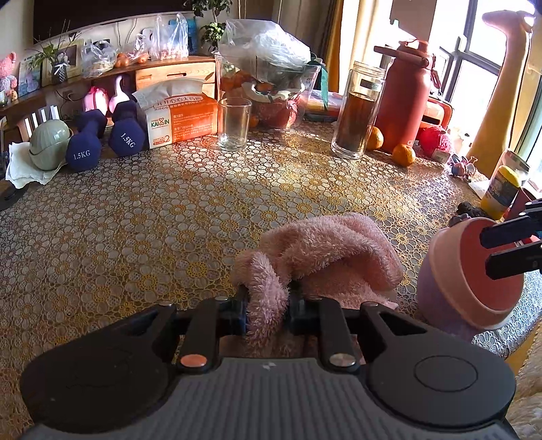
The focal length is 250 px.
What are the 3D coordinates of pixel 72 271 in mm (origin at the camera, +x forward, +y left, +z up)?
(204, 205, -48)

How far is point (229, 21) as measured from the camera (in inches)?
12.81

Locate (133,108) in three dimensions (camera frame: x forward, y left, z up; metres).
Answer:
(0.374, 0.243, 0.211)

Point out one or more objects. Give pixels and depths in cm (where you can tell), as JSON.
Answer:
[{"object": "red flask", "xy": [402, 98], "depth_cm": 42.0}, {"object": "patterned tablecloth", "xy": [169, 210], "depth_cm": 28.8}, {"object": "fluffy pink towel", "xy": [325, 250], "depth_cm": 15.0}, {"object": "tissue box", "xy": [183, 118], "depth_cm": 38.3}, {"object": "bagged fruit bowl", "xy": [271, 84], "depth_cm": 44.2}, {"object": "empty glass", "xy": [234, 123]}]

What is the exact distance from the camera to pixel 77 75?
42.02 inches

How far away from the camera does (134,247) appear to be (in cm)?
24.1

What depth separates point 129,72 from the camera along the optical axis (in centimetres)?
117.7

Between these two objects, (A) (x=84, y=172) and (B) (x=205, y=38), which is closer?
(A) (x=84, y=172)

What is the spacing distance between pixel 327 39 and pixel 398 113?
1.257m

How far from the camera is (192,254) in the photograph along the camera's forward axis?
24.6 centimetres

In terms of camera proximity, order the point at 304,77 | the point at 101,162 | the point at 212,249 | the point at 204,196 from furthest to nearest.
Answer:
the point at 304,77 → the point at 101,162 → the point at 204,196 → the point at 212,249

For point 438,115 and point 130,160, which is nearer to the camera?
point 130,160

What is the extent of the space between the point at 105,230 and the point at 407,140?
571mm

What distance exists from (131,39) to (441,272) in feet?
6.610

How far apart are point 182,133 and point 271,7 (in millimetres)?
1648

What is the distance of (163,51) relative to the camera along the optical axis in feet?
4.071

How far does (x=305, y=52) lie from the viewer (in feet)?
1.473

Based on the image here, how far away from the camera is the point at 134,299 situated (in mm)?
200
